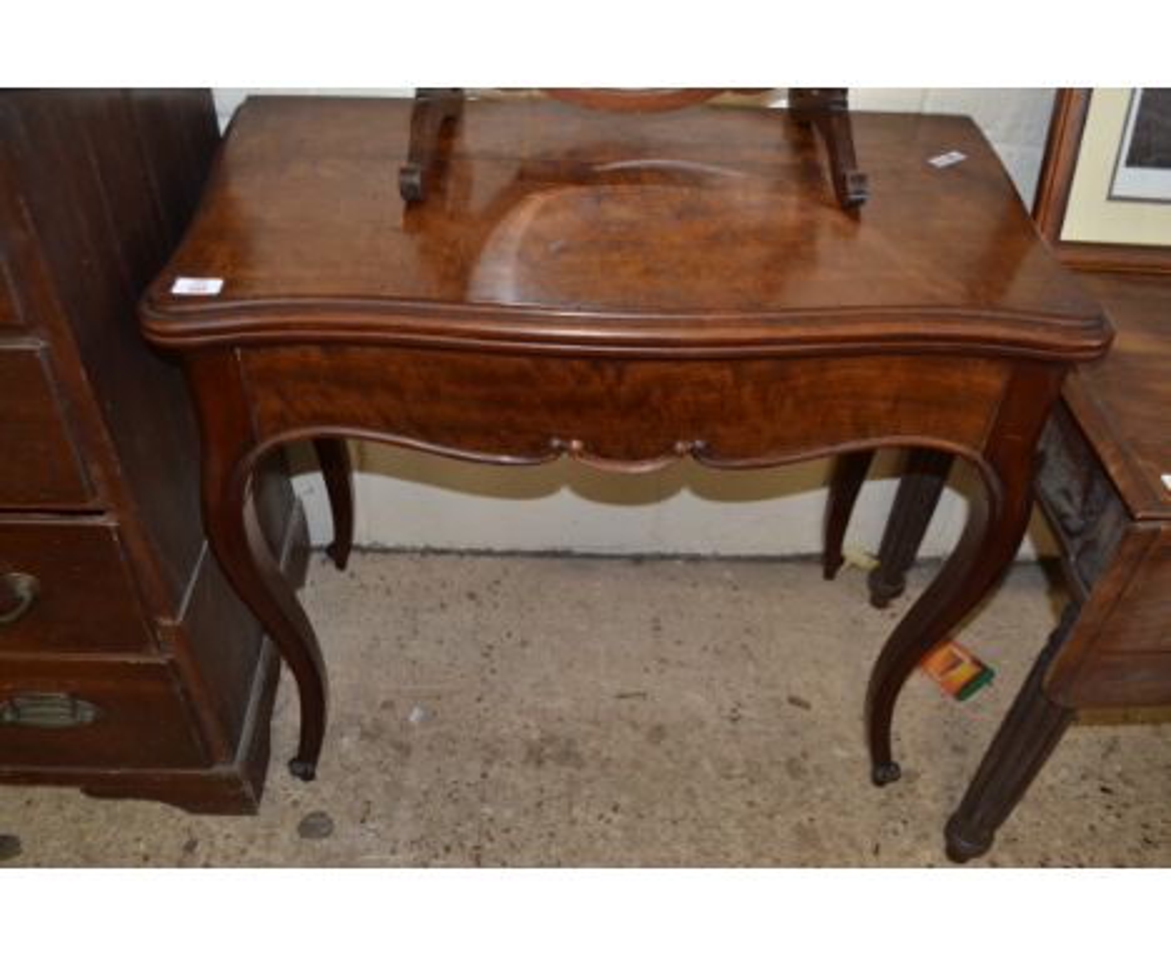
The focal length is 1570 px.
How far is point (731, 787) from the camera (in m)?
2.00
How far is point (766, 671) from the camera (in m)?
2.16
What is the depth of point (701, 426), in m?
1.52
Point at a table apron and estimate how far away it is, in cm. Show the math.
Location: (621, 406)
Opposite edges: (246, 391), (997, 406)
Size in pixels = sqrt((997 - 246)^2 + (406 - 391)^2) = 751 px
Actual size ≈ 72.0 cm
Depth = focal length * actual size / size in pixels = 1570 * 72.0 / 751 = 150.5 cm
